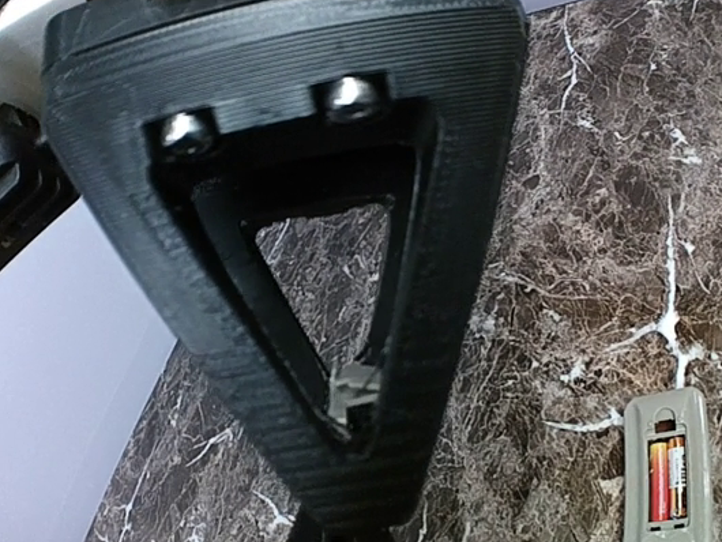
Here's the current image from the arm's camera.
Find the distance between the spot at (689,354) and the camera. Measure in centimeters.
23.2 cm
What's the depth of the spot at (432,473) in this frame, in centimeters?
30.3 cm
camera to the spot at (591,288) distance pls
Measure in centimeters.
30.0 cm
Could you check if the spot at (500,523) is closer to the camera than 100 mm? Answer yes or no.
no
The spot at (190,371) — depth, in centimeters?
56.6 cm
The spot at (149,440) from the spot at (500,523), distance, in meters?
0.469 m
